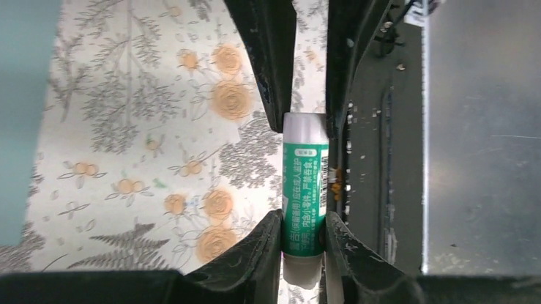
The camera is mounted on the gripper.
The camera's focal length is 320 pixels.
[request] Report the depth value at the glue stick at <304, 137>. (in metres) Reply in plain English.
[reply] The z-distance from the camera to the glue stick at <304, 137> is 0.124 m.
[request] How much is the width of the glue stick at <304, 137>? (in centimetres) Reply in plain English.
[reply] The span of the glue stick at <304, 137> from edge to edge is 1.8 cm.
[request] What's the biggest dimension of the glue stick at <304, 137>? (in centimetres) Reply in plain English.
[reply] The longest side of the glue stick at <304, 137> is approximately 7.4 cm.
